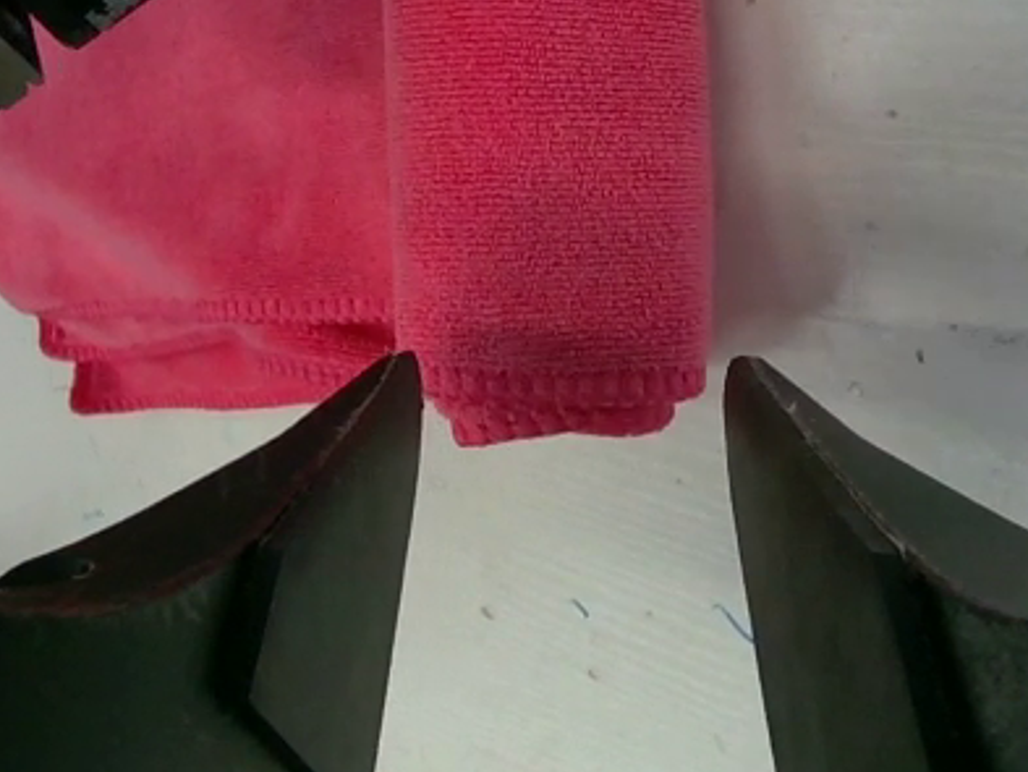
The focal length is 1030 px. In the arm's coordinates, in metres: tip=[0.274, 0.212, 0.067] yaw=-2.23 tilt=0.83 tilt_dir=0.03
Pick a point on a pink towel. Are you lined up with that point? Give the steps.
Pink towel: pixel (411, 121)
Going straight down, the gripper lands at: (634, 346)
Gap right in the image: about -0.038 m
Gap up in the image: about 0.034 m
Image right, in the arm's axes = (cos(yaw), sin(yaw)) = (cos(-2.23), sin(-2.23)) = (-0.612, -0.790)
Image up, in the arm's axes = (-sin(yaw), cos(yaw)) = (0.790, -0.612)
Move = gap right * image right + gap up * image up = -0.038 * (-0.612, -0.790) + 0.034 * (0.790, -0.612) = (0.050, 0.009) m
Target = tip + move = (0.274, 0.212) + (0.050, 0.009) = (0.324, 0.221) m
Distance to move = sqrt(0.050^2 + 0.009^2) = 0.051 m
Lined up (within 0.02 m)? 0.051 >= 0.02, so no
